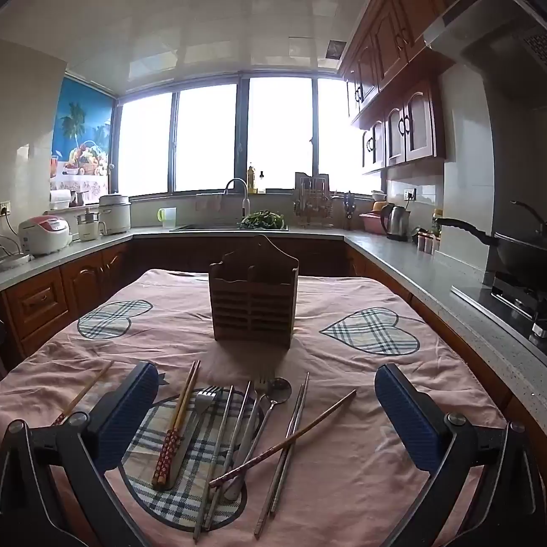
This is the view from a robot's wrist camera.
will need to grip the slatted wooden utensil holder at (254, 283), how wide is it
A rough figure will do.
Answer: About 15 cm, judging by the image.
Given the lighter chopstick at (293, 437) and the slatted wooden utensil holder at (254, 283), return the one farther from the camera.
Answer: The slatted wooden utensil holder, it's more distant.
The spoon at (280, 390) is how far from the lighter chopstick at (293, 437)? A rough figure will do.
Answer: Estimated: 7 cm.
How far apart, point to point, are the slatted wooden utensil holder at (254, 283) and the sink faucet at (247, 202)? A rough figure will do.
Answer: roughly 165 cm
